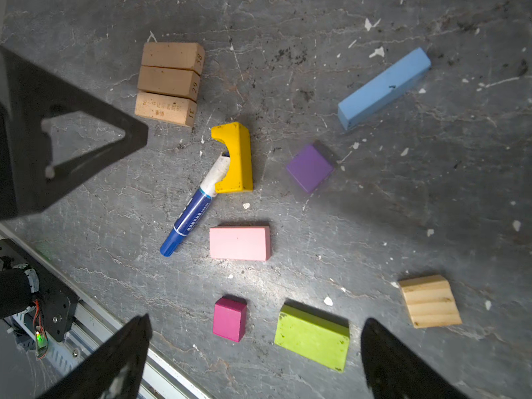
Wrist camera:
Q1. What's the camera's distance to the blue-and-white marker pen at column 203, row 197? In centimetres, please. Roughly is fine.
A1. Roughly 22 centimetres

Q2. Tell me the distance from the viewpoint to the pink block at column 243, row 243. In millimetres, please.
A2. Roughly 213 millimetres

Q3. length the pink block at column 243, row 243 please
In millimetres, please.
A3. Roughly 62 millimetres

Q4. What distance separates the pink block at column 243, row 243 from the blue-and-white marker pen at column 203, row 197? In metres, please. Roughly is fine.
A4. Roughly 0.06 metres

